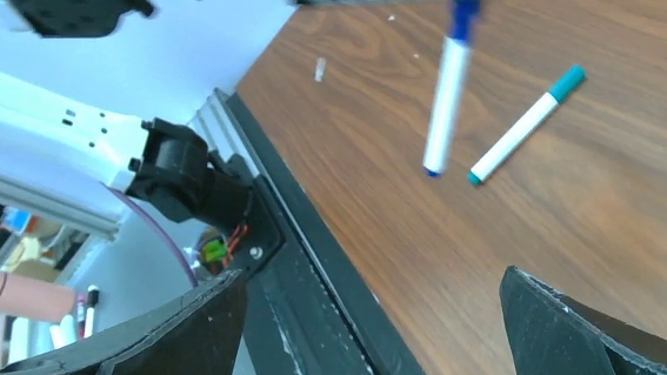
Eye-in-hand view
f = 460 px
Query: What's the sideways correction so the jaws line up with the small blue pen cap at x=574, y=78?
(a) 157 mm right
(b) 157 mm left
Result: (a)
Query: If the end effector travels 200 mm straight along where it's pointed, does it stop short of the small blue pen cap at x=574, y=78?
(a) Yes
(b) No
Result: (a)
